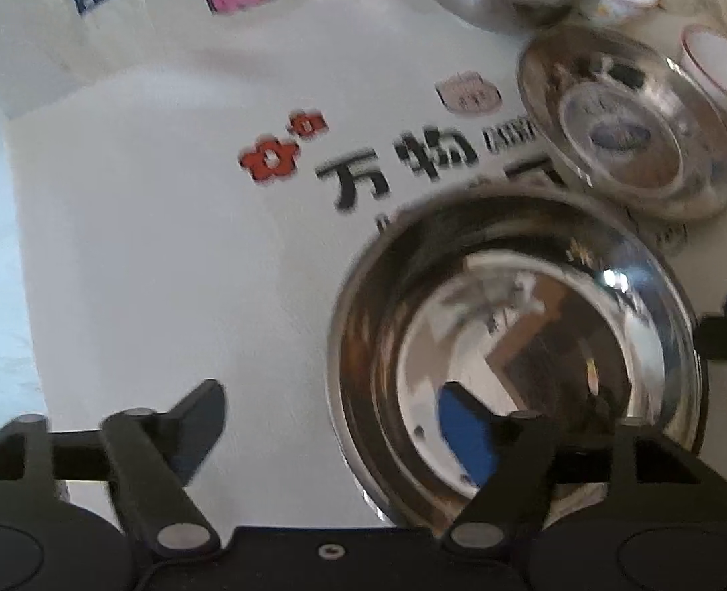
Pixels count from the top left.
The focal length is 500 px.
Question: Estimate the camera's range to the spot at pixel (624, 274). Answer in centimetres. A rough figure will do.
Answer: about 19 cm

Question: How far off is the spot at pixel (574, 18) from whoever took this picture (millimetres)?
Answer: about 328 mm

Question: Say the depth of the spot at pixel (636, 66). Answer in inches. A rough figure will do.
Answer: about 11 in

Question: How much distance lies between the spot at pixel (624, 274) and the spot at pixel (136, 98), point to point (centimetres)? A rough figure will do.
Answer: about 29 cm

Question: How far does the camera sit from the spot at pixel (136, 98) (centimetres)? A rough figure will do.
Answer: about 28 cm

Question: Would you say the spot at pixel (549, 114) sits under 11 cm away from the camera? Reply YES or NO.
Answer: NO

